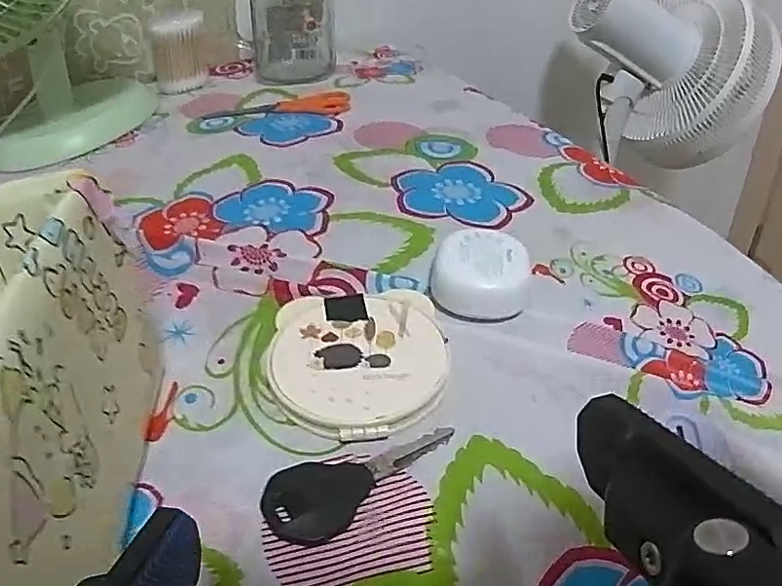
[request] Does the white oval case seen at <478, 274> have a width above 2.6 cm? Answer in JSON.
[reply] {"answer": true}
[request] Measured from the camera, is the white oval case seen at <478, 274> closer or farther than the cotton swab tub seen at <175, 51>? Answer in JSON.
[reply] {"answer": "closer"}
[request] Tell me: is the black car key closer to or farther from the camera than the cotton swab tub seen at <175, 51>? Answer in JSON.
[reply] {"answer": "closer"}
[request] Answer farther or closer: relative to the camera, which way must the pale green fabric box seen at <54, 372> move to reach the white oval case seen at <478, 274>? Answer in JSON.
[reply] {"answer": "farther"}
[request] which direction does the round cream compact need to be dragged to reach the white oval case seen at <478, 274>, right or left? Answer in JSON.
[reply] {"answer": "right"}
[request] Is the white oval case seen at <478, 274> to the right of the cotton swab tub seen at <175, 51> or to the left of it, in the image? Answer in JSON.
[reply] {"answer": "right"}
